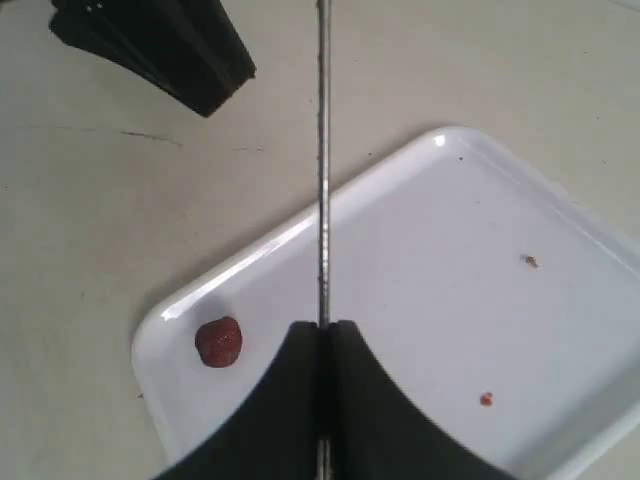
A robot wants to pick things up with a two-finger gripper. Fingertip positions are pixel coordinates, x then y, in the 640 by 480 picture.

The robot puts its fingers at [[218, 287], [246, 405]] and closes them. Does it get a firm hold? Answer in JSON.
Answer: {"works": true}

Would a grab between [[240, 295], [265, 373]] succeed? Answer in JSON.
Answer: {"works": false, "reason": "slips"}

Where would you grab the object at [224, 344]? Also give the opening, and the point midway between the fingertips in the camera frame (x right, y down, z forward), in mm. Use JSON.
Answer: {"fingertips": [[192, 381], [254, 310]], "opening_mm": 50, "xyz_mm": [-53, 70, 279]}

